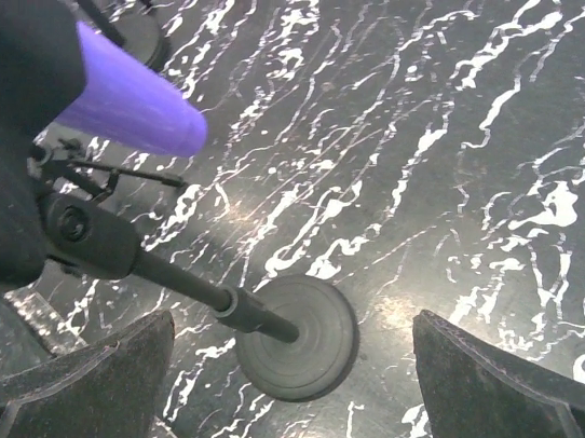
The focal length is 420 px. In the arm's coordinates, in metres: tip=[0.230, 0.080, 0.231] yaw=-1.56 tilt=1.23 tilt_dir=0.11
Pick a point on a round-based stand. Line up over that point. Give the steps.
Round-based stand: pixel (300, 371)
Where the gripper would land: (366, 374)
Error right in the image ≈ -0.053 m
Error up in the image ≈ 0.004 m
Image right, in the arm's axes = (cos(yaw), sin(yaw)) = (cos(-1.56), sin(-1.56)) = (0.011, -1.000)
Image up, in the arm's axes = (-sin(yaw), cos(yaw)) = (1.000, 0.011)
Move = error right * image right + error up * image up = -0.053 * (0.011, -1.000) + 0.004 * (1.000, 0.011) = (0.003, 0.053) m
Goal = tip + move = (0.230, 0.080) + (0.003, 0.053) = (0.233, 0.133) m
Length of the move = sqrt(0.003^2 + 0.053^2) = 0.053 m
Lined up to begin with (within 0.02 m)? 0.053 >= 0.02, so no
